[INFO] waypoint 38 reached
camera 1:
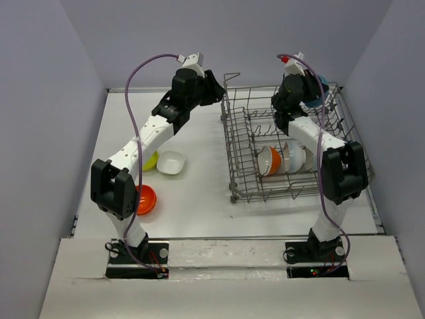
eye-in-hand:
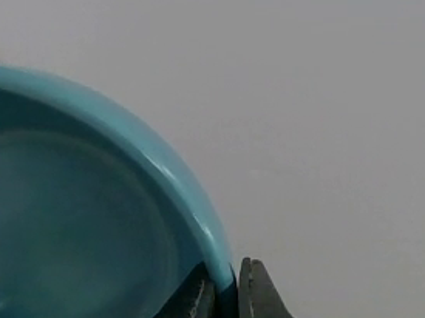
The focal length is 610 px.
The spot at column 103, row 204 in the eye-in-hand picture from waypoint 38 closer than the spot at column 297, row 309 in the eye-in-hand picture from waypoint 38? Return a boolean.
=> True
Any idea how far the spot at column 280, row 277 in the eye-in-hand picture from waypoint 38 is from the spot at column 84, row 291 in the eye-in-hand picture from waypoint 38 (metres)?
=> 0.283 m
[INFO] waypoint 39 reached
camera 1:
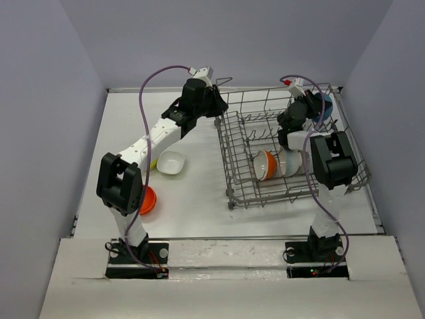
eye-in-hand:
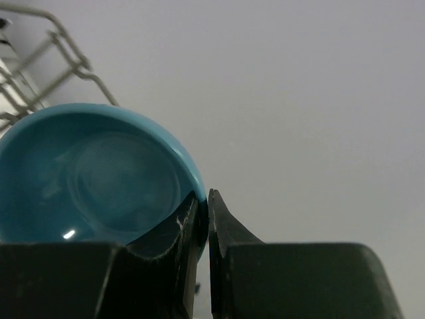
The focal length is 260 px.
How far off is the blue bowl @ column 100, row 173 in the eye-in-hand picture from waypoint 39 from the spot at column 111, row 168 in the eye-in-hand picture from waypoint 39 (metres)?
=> 0.008 m
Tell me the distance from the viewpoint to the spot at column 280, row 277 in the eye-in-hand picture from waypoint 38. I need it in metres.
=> 0.443 m
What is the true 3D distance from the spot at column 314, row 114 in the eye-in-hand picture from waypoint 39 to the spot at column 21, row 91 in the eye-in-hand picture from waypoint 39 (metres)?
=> 0.379 m
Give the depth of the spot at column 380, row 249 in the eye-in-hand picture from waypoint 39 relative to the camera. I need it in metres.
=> 0.361 m
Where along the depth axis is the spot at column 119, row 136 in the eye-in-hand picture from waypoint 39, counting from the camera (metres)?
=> 0.157 m
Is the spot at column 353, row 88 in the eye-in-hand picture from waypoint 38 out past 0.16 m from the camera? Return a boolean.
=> True
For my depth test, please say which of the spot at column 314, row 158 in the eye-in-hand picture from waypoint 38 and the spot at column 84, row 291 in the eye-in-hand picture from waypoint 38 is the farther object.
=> The spot at column 314, row 158 in the eye-in-hand picture from waypoint 38
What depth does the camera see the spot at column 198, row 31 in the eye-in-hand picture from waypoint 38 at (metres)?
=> 0.420 m
